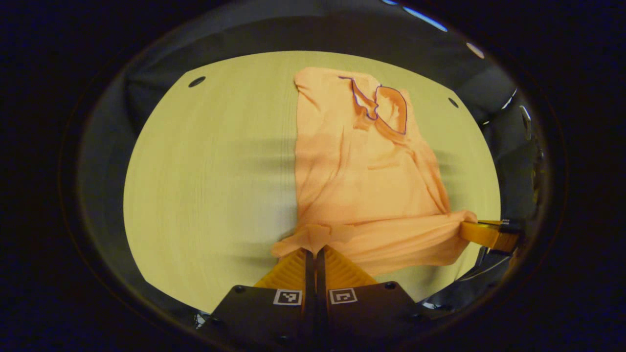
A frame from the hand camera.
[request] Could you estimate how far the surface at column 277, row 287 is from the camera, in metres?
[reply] 0.075
